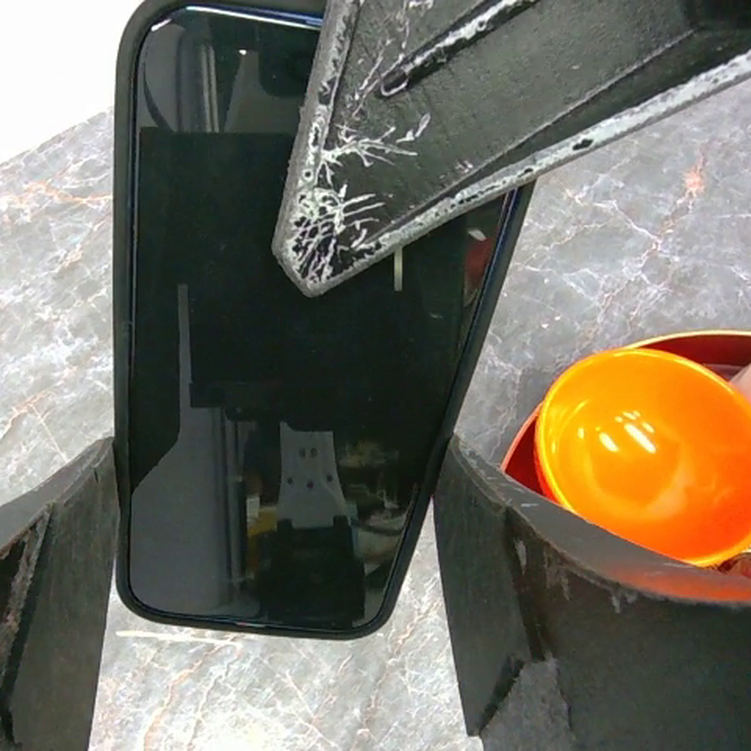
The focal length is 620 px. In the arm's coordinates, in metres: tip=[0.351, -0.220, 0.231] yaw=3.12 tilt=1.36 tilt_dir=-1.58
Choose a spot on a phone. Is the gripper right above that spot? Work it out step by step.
Phone: at (285, 418)
Where the gripper would land: (285, 454)
Gap right in the picture ≈ 0.002 m
Gap up in the picture ≈ 0.001 m
Picture right, in the arm's axes = (cos(yaw), sin(yaw)) = (cos(3.12), sin(3.12)) = (-1.000, 0.022)
Picture up, in the arm's axes = (-sin(yaw), cos(yaw)) = (-0.022, -1.000)
Move = gap right × picture right + gap up × picture up = 0.002 × (-1.000, 0.022) + 0.001 × (-0.022, -1.000) = (-0.002, -0.001) m
New position = tip + move = (0.351, -0.220) + (-0.002, -0.001) = (0.349, -0.221) m
Distance to move = √((-0.002)² + (-0.001)²) = 0.002 m
Lined up (within 0.02 m)? 0.002 < 0.02, so yes
